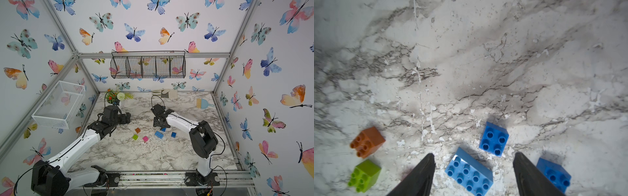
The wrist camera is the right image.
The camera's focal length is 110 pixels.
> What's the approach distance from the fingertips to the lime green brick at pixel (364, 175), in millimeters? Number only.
41
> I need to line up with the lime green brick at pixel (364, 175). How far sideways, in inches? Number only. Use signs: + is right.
-6.8
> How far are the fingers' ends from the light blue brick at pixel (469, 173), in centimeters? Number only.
7.3
